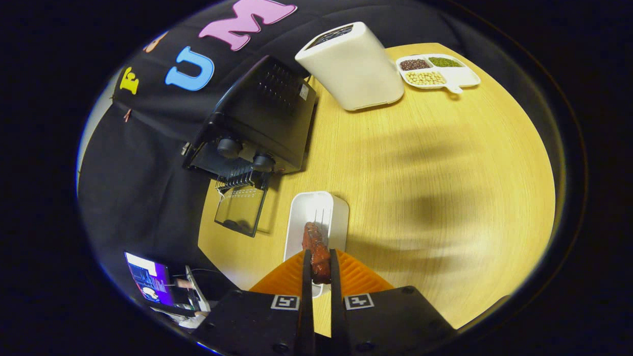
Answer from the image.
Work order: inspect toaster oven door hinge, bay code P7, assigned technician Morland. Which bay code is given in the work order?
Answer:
The bay code is P7.
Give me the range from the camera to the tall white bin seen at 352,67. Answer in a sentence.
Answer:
It's about 6.9 inches away.
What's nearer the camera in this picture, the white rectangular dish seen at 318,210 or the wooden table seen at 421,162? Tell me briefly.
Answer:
The wooden table, by the look of it.
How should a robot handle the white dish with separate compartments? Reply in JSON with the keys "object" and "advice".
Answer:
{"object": "white divided dish", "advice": "Grip it by the rim and keep it level so the contents do not spill or mix."}
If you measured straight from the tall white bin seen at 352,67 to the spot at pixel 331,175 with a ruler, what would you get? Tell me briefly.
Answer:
Around 7.6 inches.
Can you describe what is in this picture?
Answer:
A gripper holds a reddish-brown item at a small white tray on a light wooden table, with a black toaster oven, a white appliance or bin and a divided dish of small foods nearby.
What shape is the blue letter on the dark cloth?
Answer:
A U shape
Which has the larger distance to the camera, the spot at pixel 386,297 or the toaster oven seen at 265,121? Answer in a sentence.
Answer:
The toaster oven seen at 265,121 sits farther back.
